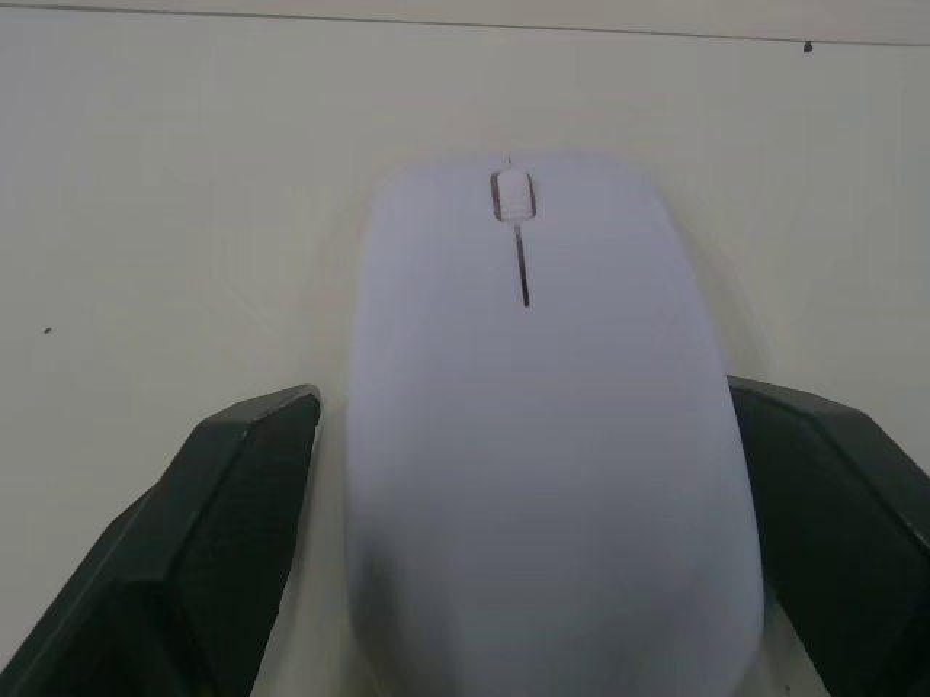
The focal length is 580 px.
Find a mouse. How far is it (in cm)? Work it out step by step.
Position in the image: (545, 437)
Edges: (348, 426), (737, 426)
Span in pixels = 737 - 348 = 389 px
Physical span ≈ 5.5 cm
Depth = focal length × physical span / span in pixels = 580 × 5.5 / 389 = 8.2 cm
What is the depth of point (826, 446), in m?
0.069
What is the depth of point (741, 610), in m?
0.071
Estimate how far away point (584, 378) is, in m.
0.082
